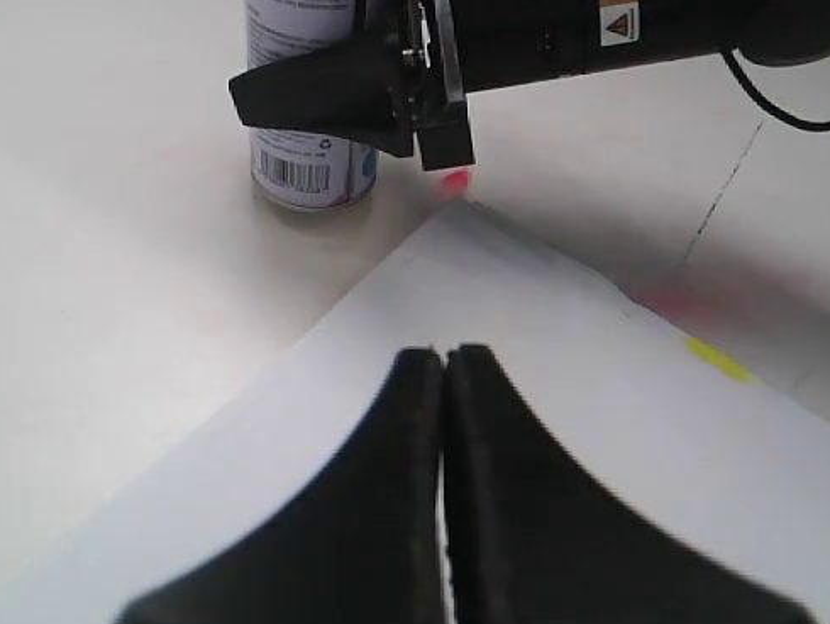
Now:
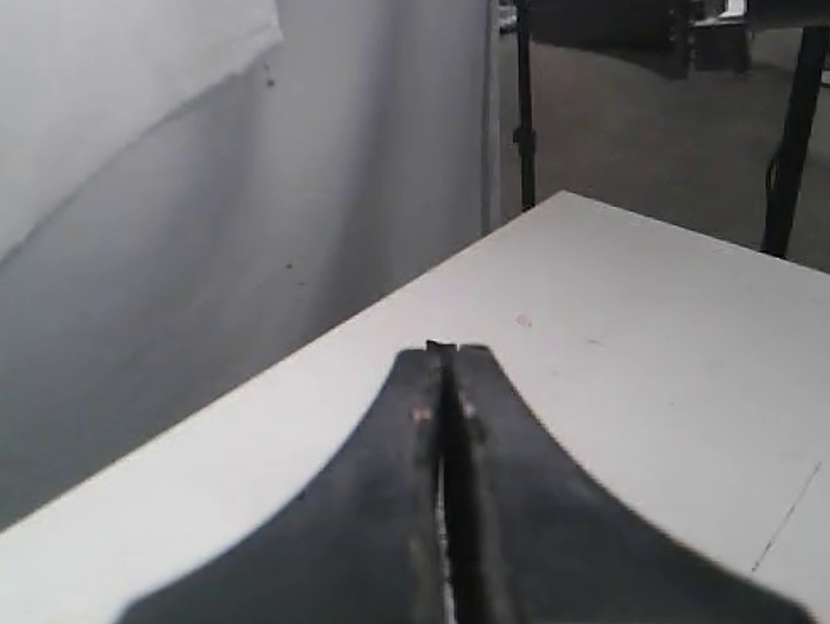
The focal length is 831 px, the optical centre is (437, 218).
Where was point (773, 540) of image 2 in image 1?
[726, 204]
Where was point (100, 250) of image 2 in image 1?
out of view
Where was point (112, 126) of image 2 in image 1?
out of view
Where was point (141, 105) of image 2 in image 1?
out of view
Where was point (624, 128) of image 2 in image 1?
out of view
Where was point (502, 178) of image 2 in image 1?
out of view
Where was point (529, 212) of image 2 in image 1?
out of view
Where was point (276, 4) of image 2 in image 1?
out of view
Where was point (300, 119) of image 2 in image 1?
out of view
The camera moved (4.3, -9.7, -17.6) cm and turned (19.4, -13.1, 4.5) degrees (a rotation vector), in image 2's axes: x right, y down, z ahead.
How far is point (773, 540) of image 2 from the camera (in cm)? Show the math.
Same point in image 1: (726, 204)
Lens distortion: small
With the camera's turn undone = (726, 204) rotated by (-19.4, 13.1, -4.5) degrees = (996, 476)
Parallax in x = 996 − 773 = 223 px
Pixels from centre = 996 − 437 = 559 px
Depth = (focal length × move right − pixels from centre × move ahead) / parallax = (831 × 4.3 − 559 × (-17.6)) / 223 = (3573.3 − (-9838.4)) / 223 = 13411.7 / 223 = 60.1 cm
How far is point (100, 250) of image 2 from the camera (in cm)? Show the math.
Same point in image 1: out of view, so can't triangulate
Estimated depth ≈ 94.4 cm
